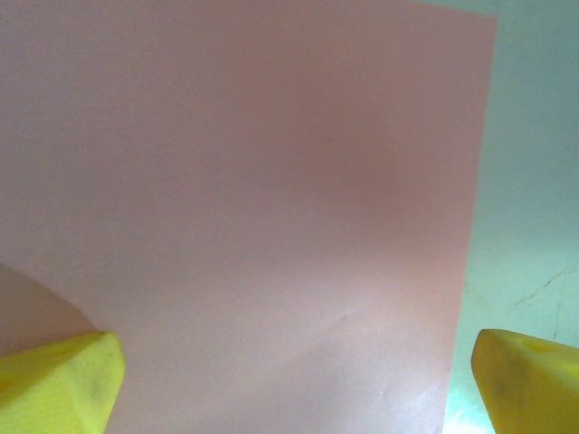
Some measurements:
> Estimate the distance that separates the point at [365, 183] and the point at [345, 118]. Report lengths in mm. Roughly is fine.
22 mm
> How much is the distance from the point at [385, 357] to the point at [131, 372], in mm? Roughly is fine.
90 mm
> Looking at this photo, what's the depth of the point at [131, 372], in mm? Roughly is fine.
98 mm
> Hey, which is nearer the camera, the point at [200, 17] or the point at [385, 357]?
The point at [200, 17]
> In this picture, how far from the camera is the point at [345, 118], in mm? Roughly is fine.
107 mm
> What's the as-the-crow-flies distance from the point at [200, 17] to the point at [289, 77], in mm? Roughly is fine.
26 mm
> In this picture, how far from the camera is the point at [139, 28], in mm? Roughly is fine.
81 mm
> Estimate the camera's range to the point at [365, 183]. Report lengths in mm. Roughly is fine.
115 mm
